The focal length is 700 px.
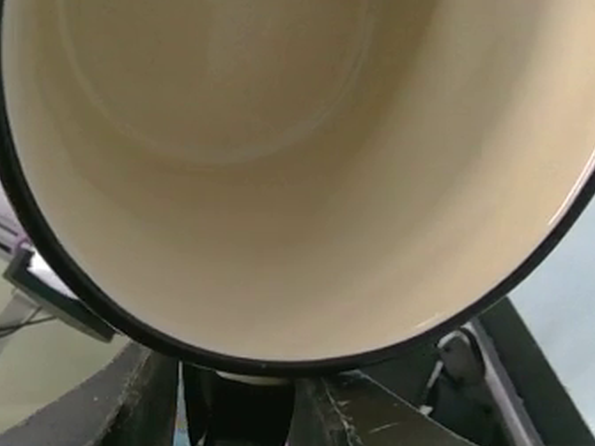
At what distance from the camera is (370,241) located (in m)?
0.12

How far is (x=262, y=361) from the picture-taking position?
0.10 meters

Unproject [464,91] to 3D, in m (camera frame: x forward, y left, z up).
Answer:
(0.124, -0.029, 0.023)

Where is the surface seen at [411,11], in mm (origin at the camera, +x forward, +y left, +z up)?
(130, -21, 38)

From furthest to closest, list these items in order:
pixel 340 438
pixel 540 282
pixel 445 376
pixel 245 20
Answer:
pixel 540 282 → pixel 445 376 → pixel 245 20 → pixel 340 438

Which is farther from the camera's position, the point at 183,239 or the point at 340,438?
the point at 183,239

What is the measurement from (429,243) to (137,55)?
6.4cm

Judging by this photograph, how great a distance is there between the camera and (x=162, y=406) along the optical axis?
0.352 ft

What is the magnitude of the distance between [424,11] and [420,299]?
53 millimetres

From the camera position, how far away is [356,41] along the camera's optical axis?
0.14 meters

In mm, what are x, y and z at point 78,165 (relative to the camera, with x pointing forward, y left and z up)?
(112, 36, 10)

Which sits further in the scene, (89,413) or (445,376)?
(445,376)

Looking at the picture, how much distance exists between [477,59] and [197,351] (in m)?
0.07

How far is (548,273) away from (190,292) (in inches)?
20.88

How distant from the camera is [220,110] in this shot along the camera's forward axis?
0.14 m

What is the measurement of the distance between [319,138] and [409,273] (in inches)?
1.45

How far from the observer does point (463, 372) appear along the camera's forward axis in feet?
1.82

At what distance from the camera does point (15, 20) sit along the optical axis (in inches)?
3.10

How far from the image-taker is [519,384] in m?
0.55

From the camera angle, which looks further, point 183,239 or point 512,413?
point 512,413

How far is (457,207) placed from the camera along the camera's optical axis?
119 mm

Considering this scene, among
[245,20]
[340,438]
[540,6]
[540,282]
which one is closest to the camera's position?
[340,438]

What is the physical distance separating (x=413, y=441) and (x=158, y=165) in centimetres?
7.4
